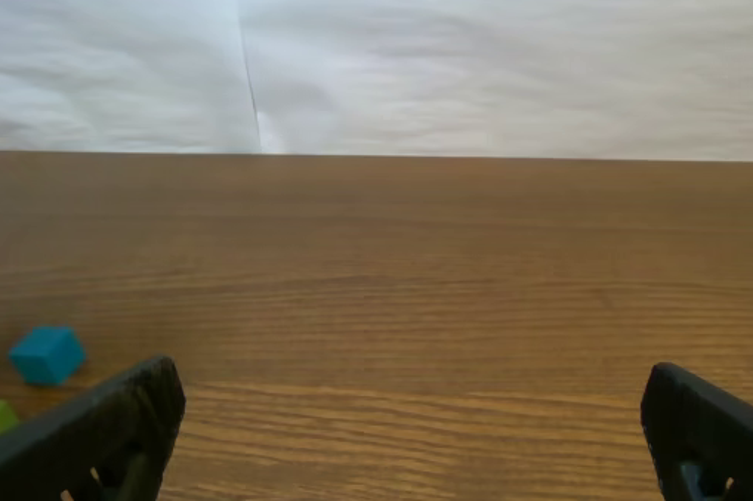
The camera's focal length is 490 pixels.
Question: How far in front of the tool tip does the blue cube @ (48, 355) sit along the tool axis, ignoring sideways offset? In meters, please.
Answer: 0.16m

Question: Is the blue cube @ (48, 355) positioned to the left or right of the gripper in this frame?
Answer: left

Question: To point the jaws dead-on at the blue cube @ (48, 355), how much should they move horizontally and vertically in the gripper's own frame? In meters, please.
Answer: left 0.24m and down 0.14m

